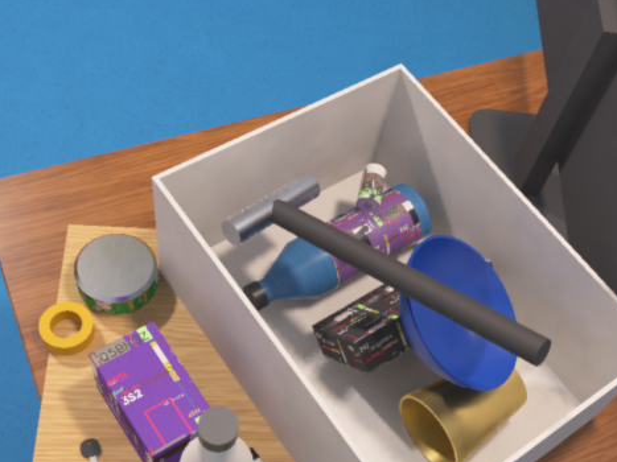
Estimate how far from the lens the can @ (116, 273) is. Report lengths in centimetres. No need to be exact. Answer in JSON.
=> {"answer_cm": 92}
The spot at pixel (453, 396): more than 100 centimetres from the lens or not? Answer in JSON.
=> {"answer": false}
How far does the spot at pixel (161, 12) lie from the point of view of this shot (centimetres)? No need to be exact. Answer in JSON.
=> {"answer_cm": 213}
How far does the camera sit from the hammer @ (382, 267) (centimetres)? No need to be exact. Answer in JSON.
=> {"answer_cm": 77}
